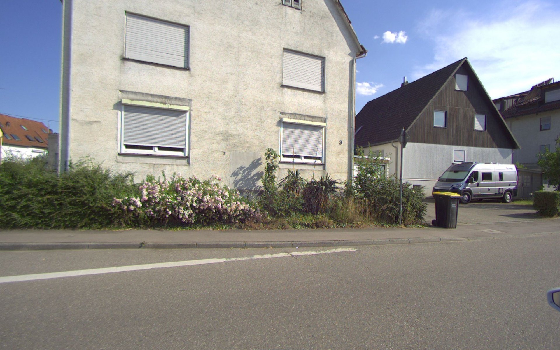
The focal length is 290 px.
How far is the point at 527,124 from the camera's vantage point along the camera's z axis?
3118 centimetres

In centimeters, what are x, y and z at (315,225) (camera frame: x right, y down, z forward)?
(88, 124, 762)

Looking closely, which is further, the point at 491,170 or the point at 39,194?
the point at 491,170

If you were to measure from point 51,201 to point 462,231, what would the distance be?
34.9 feet

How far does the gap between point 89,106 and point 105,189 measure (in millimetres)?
2798

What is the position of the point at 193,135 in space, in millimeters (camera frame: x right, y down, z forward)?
(-2919, -1314, 9470)

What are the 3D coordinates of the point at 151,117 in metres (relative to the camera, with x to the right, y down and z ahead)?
(-4.07, -1.78, 8.97)

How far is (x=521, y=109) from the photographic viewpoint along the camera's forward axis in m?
31.4

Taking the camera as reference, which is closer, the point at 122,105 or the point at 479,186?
the point at 122,105

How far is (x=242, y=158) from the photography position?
10148 mm

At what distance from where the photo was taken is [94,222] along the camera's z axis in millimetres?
6809

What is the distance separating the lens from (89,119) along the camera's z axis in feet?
27.2

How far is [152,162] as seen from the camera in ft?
29.5

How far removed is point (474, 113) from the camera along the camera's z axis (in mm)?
22237

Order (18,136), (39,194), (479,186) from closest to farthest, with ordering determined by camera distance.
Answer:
(39,194)
(479,186)
(18,136)

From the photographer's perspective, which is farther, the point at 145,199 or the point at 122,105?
the point at 122,105

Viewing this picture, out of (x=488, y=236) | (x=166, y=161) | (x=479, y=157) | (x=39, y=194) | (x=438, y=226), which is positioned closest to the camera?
(x=39, y=194)

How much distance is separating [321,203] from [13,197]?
7868 millimetres

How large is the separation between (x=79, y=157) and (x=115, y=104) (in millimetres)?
1786

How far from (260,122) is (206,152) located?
2.20 m

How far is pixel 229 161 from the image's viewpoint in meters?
9.98

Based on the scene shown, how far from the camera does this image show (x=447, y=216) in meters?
9.10

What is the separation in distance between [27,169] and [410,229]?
959 cm
